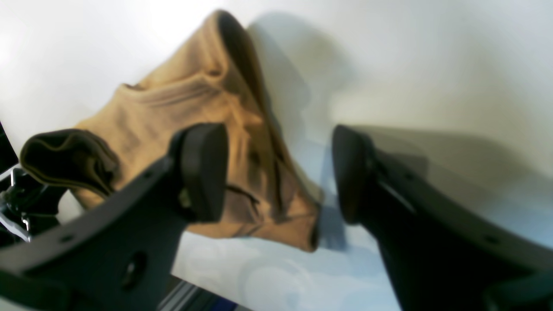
Operator: Compute the depth of pixel (386, 34) in camera coordinates. Answer in meters. Round it.
Robot: The image puts pixel (386, 34) at a depth of 0.10 m.
Operator: What's the depth to pixel (325, 76), in meters? Round it.
Robot: The scene depth at pixel (325, 76) is 0.12 m.
Operator: Given pixel (301, 73) and pixel (291, 220), return the one closer to the camera.
Robot: The nearer to the camera, of pixel (301, 73) and pixel (291, 220), is pixel (301, 73).
Operator: camera distance: pixel (125, 26) less than pixel (471, 101)? Answer yes or no.
Robot: No
